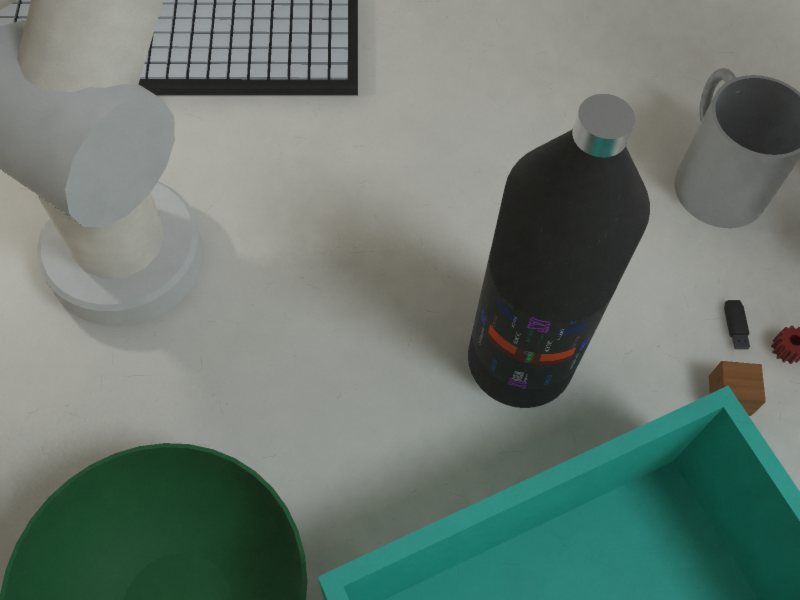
camera depth of the gear @ (787, 345) ... 0.75 meters
viewer distance to the block @ (740, 383) ... 0.72 meters
the mug @ (729, 169) z distance from camera ... 0.76 meters
